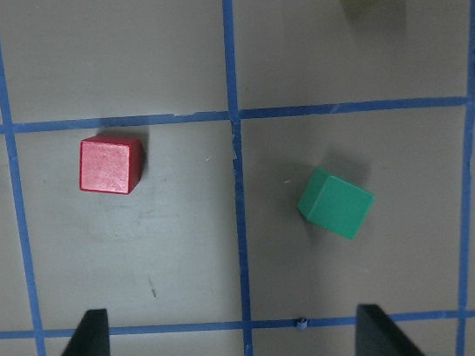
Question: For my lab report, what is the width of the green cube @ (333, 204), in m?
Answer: 0.063m

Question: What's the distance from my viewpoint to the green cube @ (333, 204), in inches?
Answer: 15.2in

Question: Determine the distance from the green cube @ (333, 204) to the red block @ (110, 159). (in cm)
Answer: 21.5cm

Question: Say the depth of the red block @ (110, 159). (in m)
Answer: 0.387m

